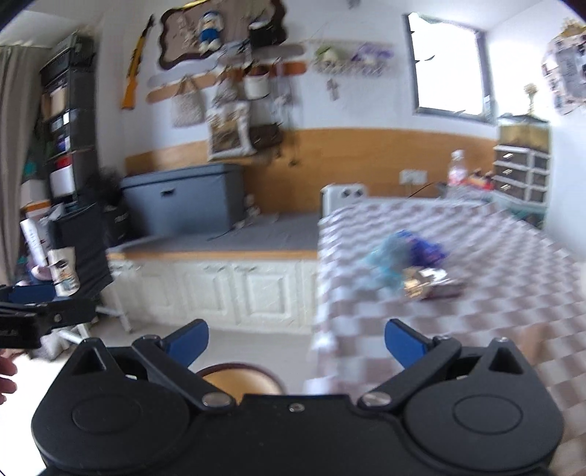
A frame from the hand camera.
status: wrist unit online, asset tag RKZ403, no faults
> Quick check: how far is the spot near 240,379 from the spot near 425,284 in inches? Answer in JSON.
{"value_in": 18.3}
> When you look at this picture and think about how far things are from the camera, which would you say is nearer, the spot near 240,379 or the spot near 427,249? Answer in JSON.
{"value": "spot near 427,249"}
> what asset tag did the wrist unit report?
The wrist unit reported asset tag RKZ403.
> The checkered tablecloth near 494,293 is how far from the camera in inches? Answer in JSON.
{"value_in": 14.4}
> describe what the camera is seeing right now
A bright room with a checkered cloth-covered table, white cabinets along the back, items hanging on the wall, and black gripper parts with blue accents in the foreground.
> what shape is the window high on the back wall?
It's roughly rectangular.
